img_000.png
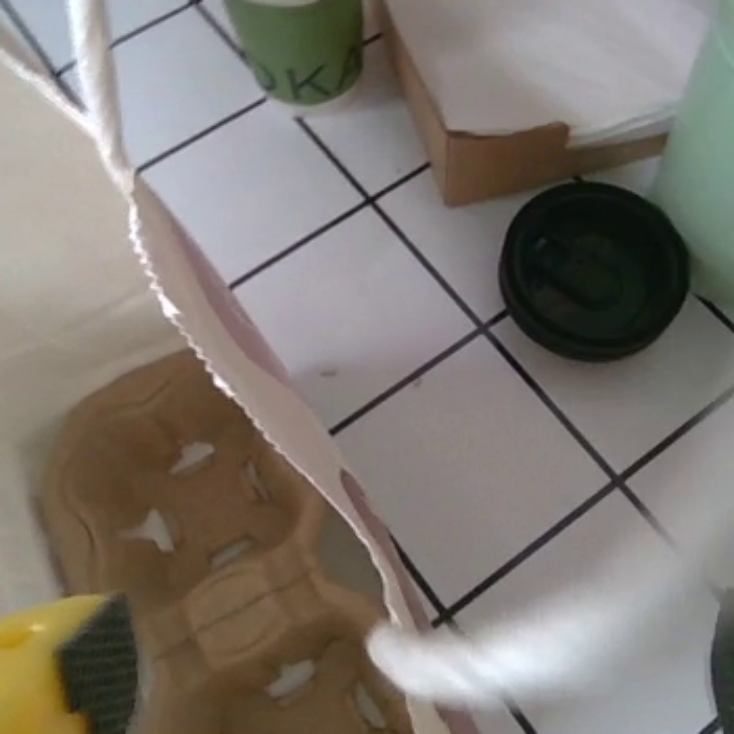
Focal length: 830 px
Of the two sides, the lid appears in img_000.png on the right.
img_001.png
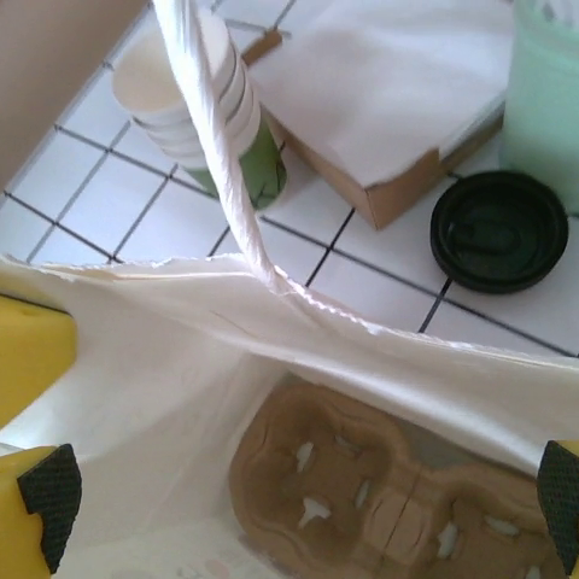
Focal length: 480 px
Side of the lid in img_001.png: right.
